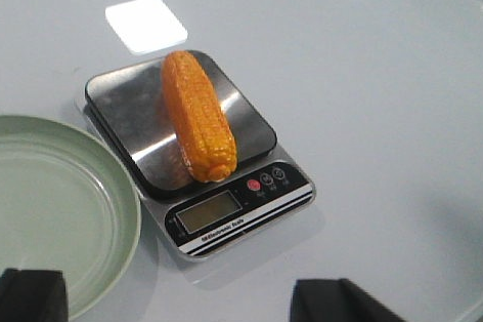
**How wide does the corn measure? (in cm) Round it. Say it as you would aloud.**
Four centimetres

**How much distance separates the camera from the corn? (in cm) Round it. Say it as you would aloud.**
Thirty-nine centimetres

